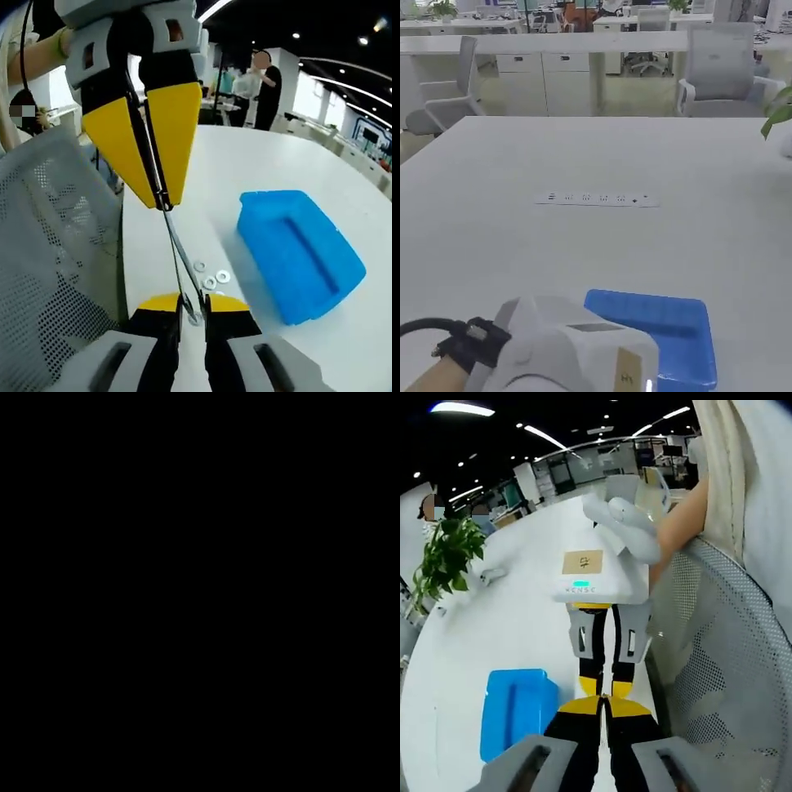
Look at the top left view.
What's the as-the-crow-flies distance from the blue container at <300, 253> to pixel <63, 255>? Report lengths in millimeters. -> about 292 mm
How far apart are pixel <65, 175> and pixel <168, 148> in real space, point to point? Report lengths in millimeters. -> about 179 mm
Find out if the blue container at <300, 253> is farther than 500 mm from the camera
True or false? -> false
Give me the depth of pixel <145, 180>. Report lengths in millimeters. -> about 62 mm
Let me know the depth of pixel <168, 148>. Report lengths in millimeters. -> about 60 mm
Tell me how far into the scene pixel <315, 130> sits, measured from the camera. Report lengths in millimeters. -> about 2232 mm
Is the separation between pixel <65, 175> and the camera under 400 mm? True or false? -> true
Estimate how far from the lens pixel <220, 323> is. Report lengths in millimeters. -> about 62 mm
